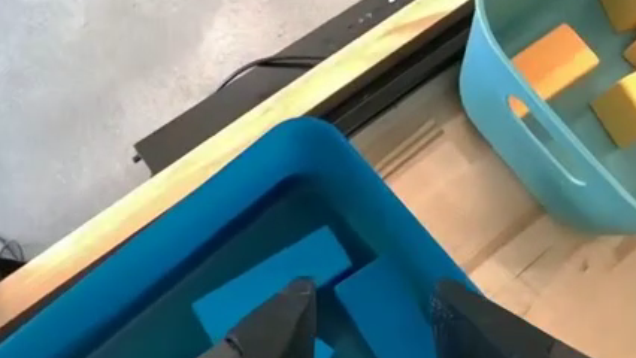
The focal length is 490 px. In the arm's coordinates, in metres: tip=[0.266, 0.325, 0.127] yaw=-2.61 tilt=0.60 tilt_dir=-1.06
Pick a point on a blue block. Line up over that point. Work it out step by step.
Blue block: pixel (375, 296)
Where the gripper would land: (358, 321)
Offset right in the picture: about 0.008 m
Offset up in the picture: about 0.012 m
Picture right, in the arm's axes = (cos(yaw), sin(yaw)) = (cos(-2.61), sin(-2.61)) = (-0.862, -0.507)
Picture up, in the arm's axes = (-sin(yaw), cos(yaw)) = (0.507, -0.862)
Move = offset right * picture right + offset up * picture up = 0.008 * (-0.862, -0.507) + 0.012 * (0.507, -0.862) = (-0.001, -0.014) m
Target = tip + move = (0.266, 0.325) + (-0.001, -0.014) = (0.265, 0.311) m
Length of the move = sqrt((-0.001)^2 + (-0.014)^2) = 0.014 m
Lined up before moving (within 0.02 m)? 0.014 < 0.02, so yes
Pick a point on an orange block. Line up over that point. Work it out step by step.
Orange block: pixel (559, 58)
Where the gripper would land: (358, 321)
Offset right in the picture: about 0.109 m
Offset up in the picture: about 0.136 m
Picture right, in the arm's axes = (cos(yaw), sin(yaw)) = (cos(-2.61), sin(-2.61)) = (-0.862, -0.507)
Picture up, in the arm's axes = (-sin(yaw), cos(yaw)) = (0.507, -0.862)
Move = offset right * picture right + offset up * picture up = 0.109 * (-0.862, -0.507) + 0.136 * (0.507, -0.862) = (-0.025, -0.172) m
Target = tip + move = (0.266, 0.325) + (-0.025, -0.172) = (0.241, 0.153) m
Length of the move = sqrt((-0.025)^2 + (-0.172)^2) = 0.174 m
Lined up before moving (within 0.02 m)? 0.174 >= 0.02, so no
